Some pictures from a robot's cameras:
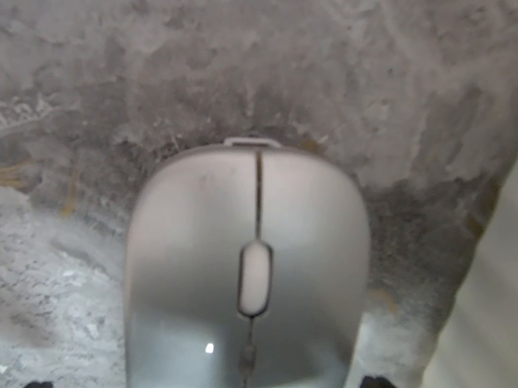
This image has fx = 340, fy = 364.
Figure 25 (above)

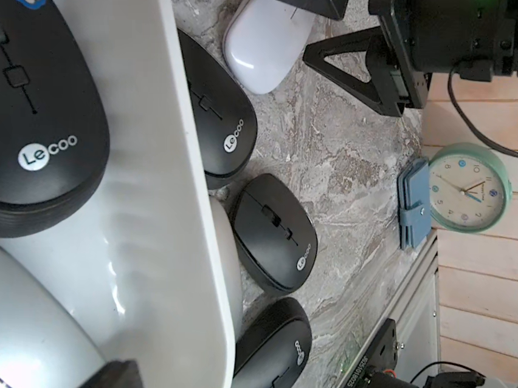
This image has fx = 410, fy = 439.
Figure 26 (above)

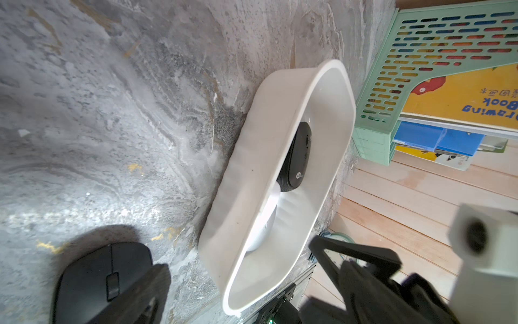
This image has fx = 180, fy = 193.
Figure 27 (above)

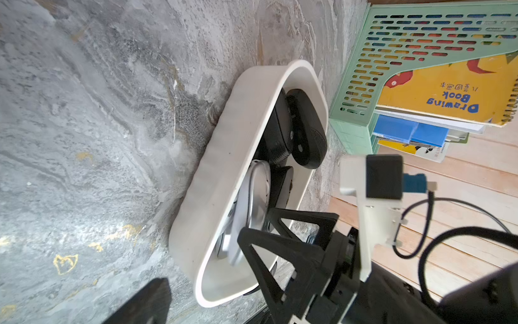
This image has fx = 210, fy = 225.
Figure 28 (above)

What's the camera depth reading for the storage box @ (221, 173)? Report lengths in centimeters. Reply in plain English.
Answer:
The picture puts the storage box @ (221, 173) at a depth of 18.6 cm.
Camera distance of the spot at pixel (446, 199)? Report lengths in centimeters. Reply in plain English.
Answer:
Judging by eye, the spot at pixel (446, 199) is 61.3 cm from the camera.
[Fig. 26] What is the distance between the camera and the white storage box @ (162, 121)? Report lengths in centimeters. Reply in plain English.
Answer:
The white storage box @ (162, 121) has a depth from the camera of 16.8 cm.
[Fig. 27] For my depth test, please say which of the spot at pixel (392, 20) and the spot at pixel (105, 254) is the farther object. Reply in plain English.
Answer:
Ranking the spot at pixel (392, 20) and the spot at pixel (105, 254) by depth, the farther comes out as the spot at pixel (392, 20).
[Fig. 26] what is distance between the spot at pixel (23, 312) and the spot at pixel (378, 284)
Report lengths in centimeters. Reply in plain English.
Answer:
The distance from the spot at pixel (23, 312) to the spot at pixel (378, 284) is 40.4 cm.
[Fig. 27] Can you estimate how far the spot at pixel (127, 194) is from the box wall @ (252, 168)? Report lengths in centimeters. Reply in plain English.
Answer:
The real-world distance between the box wall @ (252, 168) and the spot at pixel (127, 194) is approximately 9.5 cm.
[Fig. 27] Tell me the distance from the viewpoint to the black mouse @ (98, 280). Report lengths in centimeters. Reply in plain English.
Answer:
The scene depth at the black mouse @ (98, 280) is 11.8 cm.
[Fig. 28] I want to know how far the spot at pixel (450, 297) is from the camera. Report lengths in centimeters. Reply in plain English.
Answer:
Along the camera's viewing axis, the spot at pixel (450, 297) is 14.2 cm out.
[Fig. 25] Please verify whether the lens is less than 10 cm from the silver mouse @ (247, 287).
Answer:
yes
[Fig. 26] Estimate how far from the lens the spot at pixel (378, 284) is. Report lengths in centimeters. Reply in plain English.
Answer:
The estimated depth of the spot at pixel (378, 284) from the camera is 50.0 cm.
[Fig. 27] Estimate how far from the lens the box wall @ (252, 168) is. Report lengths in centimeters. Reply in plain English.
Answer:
The estimated depth of the box wall @ (252, 168) from the camera is 15.7 cm.
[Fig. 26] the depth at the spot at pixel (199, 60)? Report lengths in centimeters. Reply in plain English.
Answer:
The spot at pixel (199, 60) lies at roughly 22.4 cm from the camera.
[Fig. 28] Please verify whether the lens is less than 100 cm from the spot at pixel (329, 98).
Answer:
yes
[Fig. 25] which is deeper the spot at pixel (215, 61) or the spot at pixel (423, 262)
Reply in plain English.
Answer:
Seen from the camera, of the spot at pixel (215, 61) and the spot at pixel (423, 262) the further one is the spot at pixel (423, 262).
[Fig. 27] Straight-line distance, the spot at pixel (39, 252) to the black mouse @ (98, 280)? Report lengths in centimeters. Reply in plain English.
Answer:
distance from the spot at pixel (39, 252) to the black mouse @ (98, 280) is roughly 3.6 cm
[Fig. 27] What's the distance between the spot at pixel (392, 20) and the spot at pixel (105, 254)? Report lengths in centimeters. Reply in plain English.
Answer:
The spot at pixel (105, 254) lies at a distance from the spot at pixel (392, 20) of about 60.9 cm.
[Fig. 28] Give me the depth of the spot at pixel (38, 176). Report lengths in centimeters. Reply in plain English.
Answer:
Seen from the camera, the spot at pixel (38, 176) lies at a depth of 13.2 cm.
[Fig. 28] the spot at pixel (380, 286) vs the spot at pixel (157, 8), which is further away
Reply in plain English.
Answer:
Comparing the spot at pixel (380, 286) with the spot at pixel (157, 8), the object at greater depth is the spot at pixel (157, 8).
